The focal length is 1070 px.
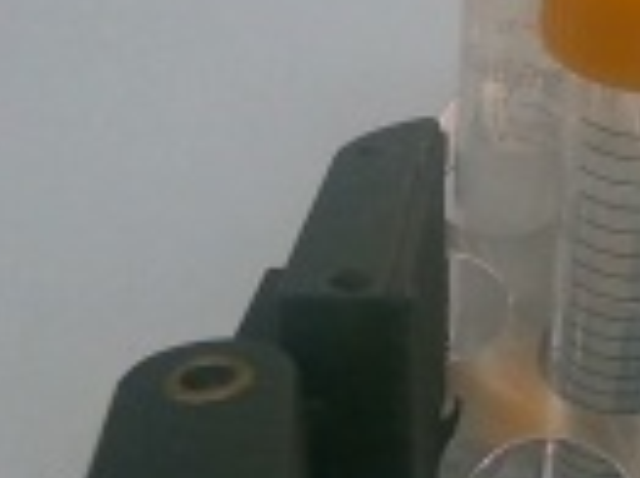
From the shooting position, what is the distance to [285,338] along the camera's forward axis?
0.08 metres

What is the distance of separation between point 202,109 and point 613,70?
210mm

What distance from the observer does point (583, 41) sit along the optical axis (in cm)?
9.2

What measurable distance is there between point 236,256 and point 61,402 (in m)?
0.05

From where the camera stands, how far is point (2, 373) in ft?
0.77

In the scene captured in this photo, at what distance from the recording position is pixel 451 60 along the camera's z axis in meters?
0.30

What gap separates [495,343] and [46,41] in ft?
0.74

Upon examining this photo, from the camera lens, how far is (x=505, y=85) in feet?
0.42

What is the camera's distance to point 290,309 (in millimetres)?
78

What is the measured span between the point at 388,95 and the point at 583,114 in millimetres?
193

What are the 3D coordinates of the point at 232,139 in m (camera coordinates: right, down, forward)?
(-0.021, -0.026, 0.283)

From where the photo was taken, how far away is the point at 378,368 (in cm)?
7.8

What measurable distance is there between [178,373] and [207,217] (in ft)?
0.61

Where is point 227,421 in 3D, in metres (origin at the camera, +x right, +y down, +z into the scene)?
(-0.006, 0.012, 0.070)

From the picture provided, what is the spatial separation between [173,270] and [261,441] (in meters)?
0.19

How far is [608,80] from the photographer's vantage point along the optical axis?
3.63 inches

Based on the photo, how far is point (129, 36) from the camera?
32.2 cm

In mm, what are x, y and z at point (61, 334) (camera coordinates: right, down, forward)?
(-53, 20, 241)
